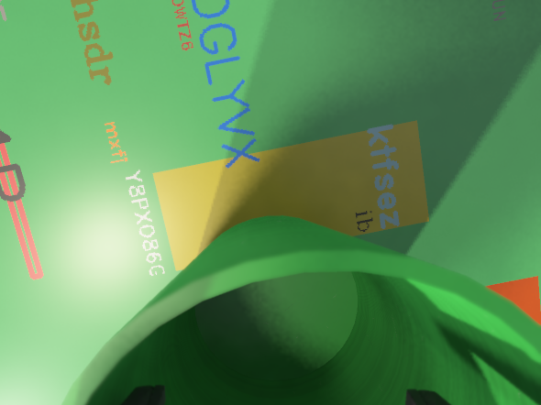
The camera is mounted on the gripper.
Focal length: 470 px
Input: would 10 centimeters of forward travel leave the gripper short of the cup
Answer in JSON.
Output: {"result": false}
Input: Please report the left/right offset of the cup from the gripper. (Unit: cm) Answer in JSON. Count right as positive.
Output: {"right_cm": 1.6}
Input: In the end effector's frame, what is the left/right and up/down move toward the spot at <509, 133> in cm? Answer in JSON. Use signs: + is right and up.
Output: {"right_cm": 8.1, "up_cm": 5.3}
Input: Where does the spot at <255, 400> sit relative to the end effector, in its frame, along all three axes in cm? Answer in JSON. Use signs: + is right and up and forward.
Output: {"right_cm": -0.5, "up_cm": -3.6, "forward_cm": 5.3}
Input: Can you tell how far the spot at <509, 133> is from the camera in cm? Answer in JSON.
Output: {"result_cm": 15.8}
